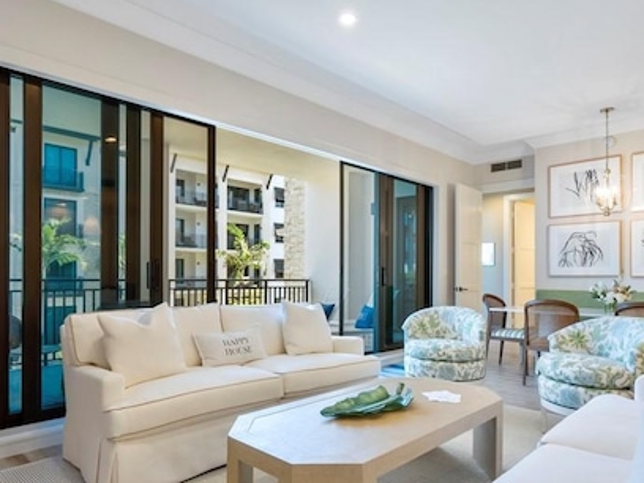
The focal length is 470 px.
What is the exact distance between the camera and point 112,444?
217cm

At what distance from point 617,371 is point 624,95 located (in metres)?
3.23

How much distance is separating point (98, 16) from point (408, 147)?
3627mm

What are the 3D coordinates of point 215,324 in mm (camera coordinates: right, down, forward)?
(-777, 615, 3417)

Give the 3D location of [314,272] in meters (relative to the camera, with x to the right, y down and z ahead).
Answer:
(-0.12, 0.59, 8.67)

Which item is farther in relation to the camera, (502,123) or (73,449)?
(502,123)

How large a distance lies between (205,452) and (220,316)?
3.81 ft

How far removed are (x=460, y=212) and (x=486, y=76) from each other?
7.17 feet

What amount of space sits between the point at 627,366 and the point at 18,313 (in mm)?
3923

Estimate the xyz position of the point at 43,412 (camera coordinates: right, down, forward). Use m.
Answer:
(-1.80, 1.12, 3.01)

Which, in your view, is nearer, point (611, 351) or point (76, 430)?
point (76, 430)

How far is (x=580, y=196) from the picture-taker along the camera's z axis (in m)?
5.73

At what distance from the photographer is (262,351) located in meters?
3.40

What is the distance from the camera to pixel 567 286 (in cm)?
576

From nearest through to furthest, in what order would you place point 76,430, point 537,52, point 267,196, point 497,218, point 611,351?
point 76,430, point 611,351, point 537,52, point 497,218, point 267,196

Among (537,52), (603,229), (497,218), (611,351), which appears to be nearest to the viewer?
(611,351)

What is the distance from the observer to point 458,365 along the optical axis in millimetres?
3768

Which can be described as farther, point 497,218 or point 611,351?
point 497,218

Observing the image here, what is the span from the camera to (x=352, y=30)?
3.67 meters

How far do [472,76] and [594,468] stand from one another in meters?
3.77

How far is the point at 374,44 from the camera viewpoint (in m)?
3.88

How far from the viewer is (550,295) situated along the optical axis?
19.2 ft

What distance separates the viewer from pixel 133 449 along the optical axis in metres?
2.21
